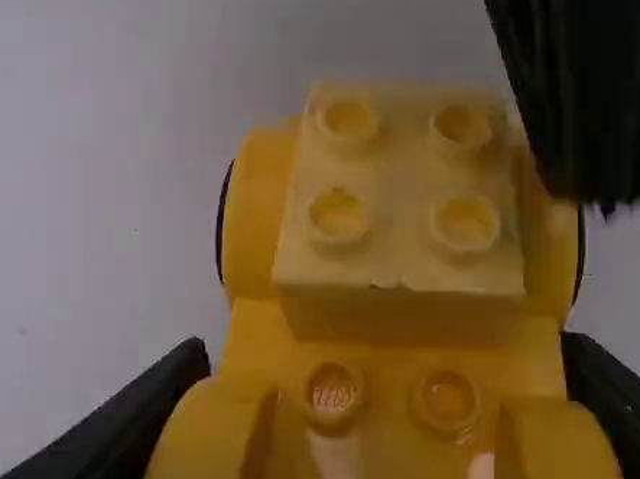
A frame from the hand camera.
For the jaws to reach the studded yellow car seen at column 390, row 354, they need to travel 0.001 m to the right, 0.014 m up and 0.011 m back.
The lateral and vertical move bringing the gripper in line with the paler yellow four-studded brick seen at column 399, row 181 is 0.002 m to the right and 0.037 m up.
